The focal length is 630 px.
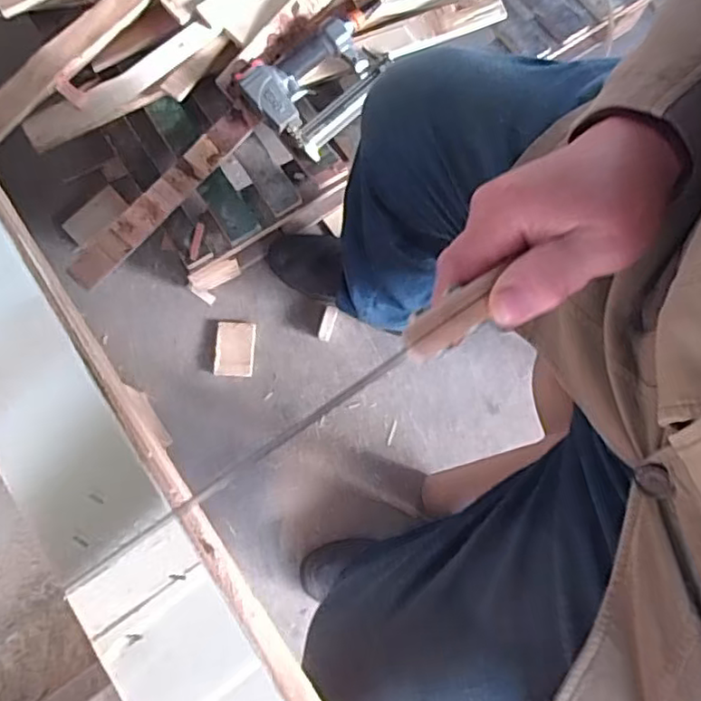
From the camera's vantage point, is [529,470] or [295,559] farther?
[295,559]

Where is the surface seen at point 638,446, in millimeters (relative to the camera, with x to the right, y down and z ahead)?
(169, 55, 378)

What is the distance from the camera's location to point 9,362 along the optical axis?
32.4 centimetres

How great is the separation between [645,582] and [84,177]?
1023 millimetres

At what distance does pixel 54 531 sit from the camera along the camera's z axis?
31.1 cm

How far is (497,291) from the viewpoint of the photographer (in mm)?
291

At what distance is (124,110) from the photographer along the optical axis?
3.054 ft

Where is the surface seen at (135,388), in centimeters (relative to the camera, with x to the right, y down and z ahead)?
(-33.2, 5.5, 97.9)

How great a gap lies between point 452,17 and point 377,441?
0.673 m

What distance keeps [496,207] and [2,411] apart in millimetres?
266

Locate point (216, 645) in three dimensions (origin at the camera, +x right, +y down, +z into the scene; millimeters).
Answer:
(-61, 134, 304)

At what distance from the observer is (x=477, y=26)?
37.45 inches

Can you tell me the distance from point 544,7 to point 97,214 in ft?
2.697

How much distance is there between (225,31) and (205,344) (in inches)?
19.26

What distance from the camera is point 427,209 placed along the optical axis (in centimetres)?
58.8

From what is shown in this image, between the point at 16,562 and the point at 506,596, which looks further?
the point at 506,596

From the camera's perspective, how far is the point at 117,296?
1.005 m

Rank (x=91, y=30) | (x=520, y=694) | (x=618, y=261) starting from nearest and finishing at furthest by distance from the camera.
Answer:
(x=618, y=261)
(x=520, y=694)
(x=91, y=30)

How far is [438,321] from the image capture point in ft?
0.956

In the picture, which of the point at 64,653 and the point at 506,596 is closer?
the point at 64,653

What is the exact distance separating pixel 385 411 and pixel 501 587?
1.729 feet

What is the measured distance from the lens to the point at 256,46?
3.017ft

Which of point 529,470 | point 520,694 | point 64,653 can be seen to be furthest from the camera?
point 529,470
